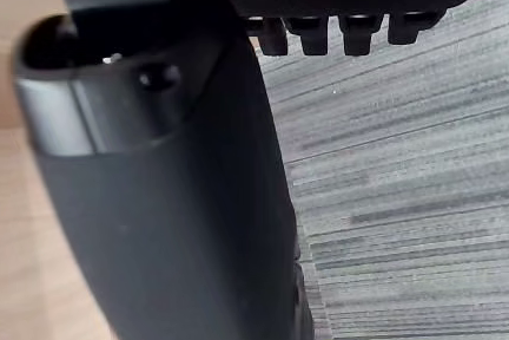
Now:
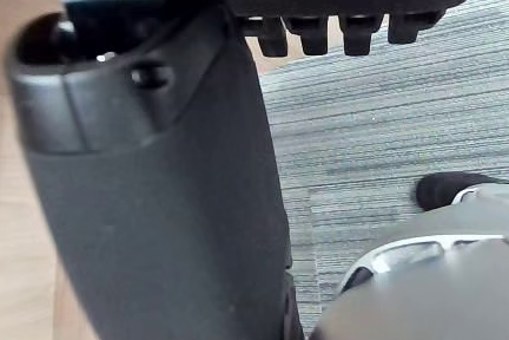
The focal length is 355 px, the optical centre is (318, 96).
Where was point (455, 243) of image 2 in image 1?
hidden
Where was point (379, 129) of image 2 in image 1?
[341, 100]
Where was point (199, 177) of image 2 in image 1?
on the gripper
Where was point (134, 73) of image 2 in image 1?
on the gripper
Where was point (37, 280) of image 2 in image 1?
hidden
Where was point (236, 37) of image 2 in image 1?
on the gripper
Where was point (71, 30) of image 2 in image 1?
on the gripper
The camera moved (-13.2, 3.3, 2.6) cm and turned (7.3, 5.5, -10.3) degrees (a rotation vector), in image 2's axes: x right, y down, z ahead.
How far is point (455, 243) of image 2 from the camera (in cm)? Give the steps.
In image 1: hidden, so can't triangulate
Depth ≈ 13.1 cm
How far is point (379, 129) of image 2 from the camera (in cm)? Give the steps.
In image 1: (341, 100)
Lens distortion: small
With the camera's turn undone = (341, 100) rotated by (-7.3, -5.5, 10.3) degrees = (302, 146)
Shift in x = 302 - 379 = -77 px
Pixels from centre = 302 - 318 = -16 px
Depth = (focal length · move right - pixels from centre · move ahead) / shift = (355 · (-13.2) - (-16) · 2.6) / (-77) = (-4686 - (-41.6)) / (-77) = -4644.4 / (-77) = 60.3 cm
